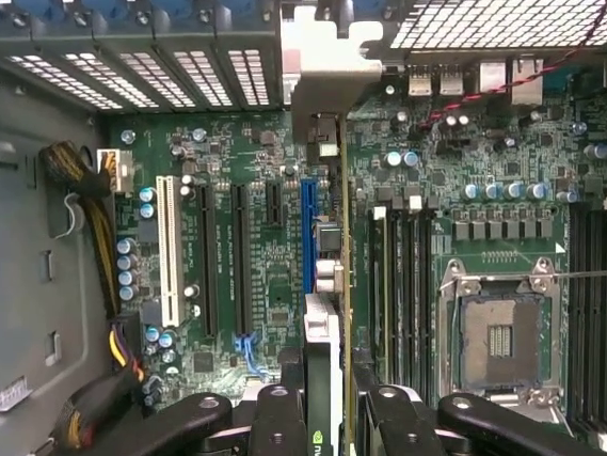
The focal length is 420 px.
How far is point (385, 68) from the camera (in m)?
0.222
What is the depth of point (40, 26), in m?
0.137
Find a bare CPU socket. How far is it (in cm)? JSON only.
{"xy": [500, 339], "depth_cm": 25.8}
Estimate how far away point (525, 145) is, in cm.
25.3
